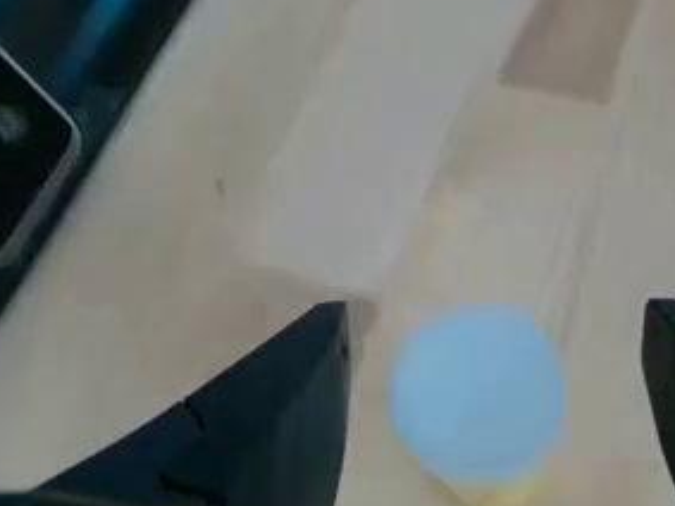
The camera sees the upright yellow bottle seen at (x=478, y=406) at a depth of 11.4 centimeters.
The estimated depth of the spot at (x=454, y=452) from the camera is 11.2 centimeters.
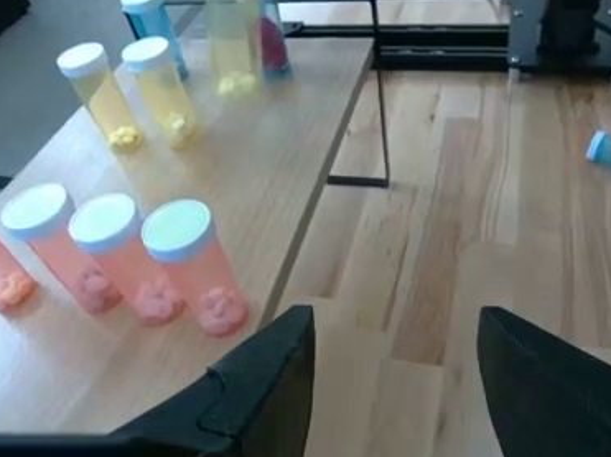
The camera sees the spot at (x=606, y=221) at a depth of 41.6 centimeters.
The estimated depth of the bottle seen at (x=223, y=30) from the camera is 33.9 centimeters.
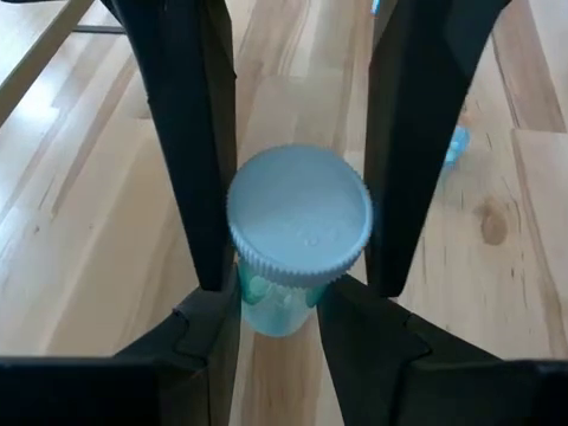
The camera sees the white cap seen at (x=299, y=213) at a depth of 6.9 centimeters.
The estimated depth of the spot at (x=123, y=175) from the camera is 31.5 centimeters.
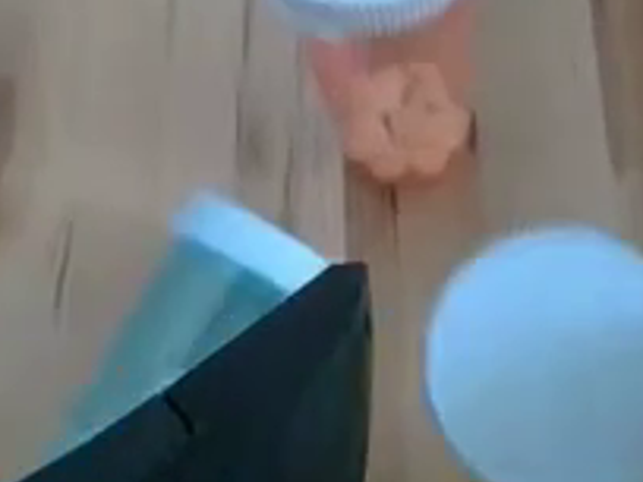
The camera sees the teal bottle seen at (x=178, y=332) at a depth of 15.1 centimeters.
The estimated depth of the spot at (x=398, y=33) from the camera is 12.0 centimeters.
